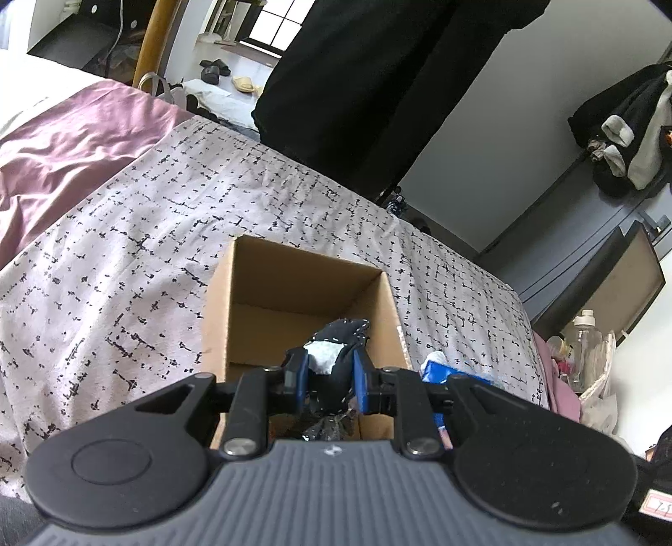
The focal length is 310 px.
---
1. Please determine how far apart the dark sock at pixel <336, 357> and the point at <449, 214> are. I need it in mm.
About 1610mm
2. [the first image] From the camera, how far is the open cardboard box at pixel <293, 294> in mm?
About 312mm
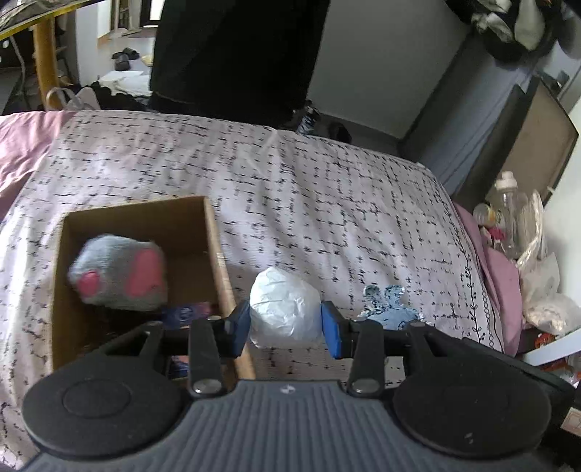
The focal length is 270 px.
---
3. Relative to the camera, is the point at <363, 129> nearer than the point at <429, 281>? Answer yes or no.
No
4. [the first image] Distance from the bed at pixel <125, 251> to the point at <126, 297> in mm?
About 60mm
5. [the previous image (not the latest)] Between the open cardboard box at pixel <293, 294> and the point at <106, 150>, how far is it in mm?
About 370mm
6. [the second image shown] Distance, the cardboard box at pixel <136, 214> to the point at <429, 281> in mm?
About 403mm
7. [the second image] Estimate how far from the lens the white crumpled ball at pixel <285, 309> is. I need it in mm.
About 135mm
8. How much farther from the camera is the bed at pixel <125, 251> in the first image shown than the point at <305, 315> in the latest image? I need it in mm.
146mm
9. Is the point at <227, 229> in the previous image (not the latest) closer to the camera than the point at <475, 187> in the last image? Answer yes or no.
Yes
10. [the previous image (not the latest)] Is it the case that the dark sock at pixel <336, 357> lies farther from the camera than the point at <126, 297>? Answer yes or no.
No
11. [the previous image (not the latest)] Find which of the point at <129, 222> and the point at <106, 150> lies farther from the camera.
The point at <106, 150>
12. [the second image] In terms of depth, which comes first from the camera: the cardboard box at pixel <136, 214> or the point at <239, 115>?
The cardboard box at pixel <136, 214>
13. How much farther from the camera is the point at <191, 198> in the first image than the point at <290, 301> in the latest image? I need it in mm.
247mm
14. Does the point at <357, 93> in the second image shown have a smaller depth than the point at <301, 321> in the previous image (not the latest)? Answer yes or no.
No
